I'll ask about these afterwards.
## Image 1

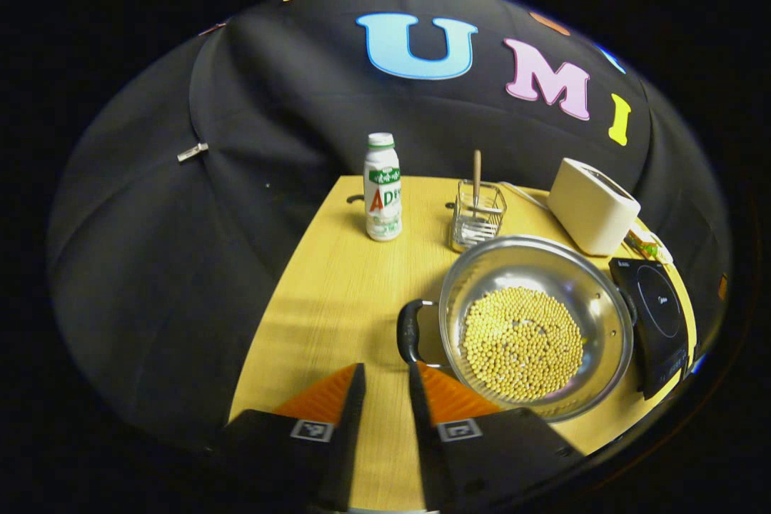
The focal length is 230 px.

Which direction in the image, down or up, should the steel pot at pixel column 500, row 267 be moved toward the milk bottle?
up
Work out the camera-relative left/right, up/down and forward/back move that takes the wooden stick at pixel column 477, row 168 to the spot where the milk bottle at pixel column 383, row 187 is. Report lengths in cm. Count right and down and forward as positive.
-16.3, +6.8, -4.4
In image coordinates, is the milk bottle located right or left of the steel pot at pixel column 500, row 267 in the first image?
left
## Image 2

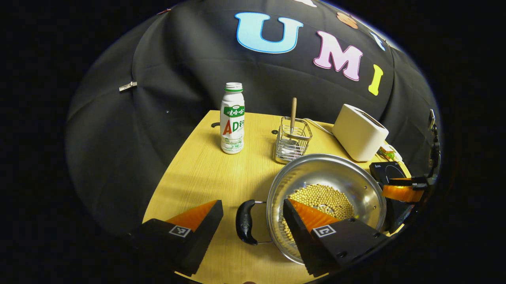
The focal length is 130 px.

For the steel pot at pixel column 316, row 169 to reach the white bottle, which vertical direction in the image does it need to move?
up
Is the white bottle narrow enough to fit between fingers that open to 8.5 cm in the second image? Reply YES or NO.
YES
